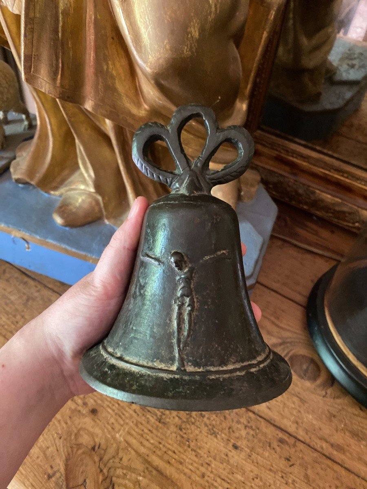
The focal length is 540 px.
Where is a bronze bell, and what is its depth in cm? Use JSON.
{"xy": [188, 291], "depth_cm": 33.8}
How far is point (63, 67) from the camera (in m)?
0.434
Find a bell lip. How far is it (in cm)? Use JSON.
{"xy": [224, 400], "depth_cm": 31.4}
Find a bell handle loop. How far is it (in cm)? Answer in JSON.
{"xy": [180, 153], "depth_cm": 35.6}
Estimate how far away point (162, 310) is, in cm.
34.5
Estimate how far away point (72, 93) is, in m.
0.448
